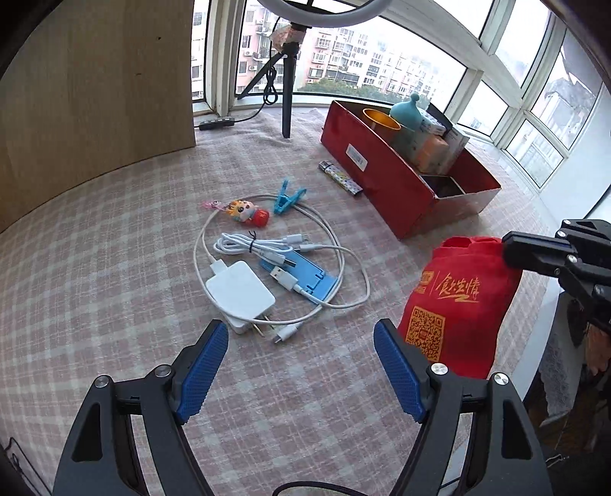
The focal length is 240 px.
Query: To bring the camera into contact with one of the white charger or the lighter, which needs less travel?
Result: the white charger
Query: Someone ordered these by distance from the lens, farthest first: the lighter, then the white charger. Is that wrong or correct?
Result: correct
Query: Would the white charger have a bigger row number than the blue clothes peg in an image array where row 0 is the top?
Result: yes
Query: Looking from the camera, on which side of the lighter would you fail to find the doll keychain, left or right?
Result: right
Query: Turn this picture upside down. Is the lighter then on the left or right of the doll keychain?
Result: left
